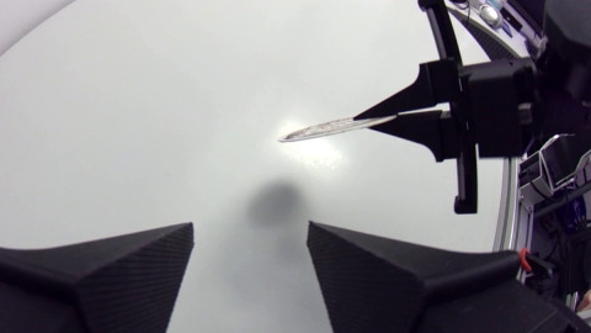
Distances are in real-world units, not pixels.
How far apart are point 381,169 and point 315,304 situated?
0.609 feet

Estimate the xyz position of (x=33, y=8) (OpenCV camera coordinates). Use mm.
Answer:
(-466, -295, 277)

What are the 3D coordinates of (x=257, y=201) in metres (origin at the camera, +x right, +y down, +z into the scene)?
(-0.039, 0.037, 0.292)

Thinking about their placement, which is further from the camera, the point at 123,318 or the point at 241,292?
the point at 241,292

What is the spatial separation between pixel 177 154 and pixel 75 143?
0.431 feet

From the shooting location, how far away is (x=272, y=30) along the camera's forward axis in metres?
0.414

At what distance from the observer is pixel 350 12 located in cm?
50.4

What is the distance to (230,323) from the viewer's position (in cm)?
23.4

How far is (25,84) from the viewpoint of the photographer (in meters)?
0.253

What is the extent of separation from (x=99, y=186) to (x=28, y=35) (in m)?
0.366

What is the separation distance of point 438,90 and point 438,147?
0.038 metres

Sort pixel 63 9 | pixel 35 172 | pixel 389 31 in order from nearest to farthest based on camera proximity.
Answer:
pixel 35 172, pixel 63 9, pixel 389 31

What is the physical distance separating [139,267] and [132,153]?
244mm

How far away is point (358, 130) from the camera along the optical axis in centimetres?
37.2

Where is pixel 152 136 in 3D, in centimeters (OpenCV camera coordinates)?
(-16.2, -3.4, 28.6)

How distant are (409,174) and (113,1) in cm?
56.6

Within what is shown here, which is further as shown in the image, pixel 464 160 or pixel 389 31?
pixel 389 31

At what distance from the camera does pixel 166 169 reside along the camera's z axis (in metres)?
0.277

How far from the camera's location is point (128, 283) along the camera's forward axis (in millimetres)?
64

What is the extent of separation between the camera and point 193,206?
0.270m

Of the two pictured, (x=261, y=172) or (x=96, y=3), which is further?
(x=96, y=3)

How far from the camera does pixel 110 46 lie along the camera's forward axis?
319 millimetres

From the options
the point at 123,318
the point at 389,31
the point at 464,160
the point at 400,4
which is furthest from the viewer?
the point at 400,4
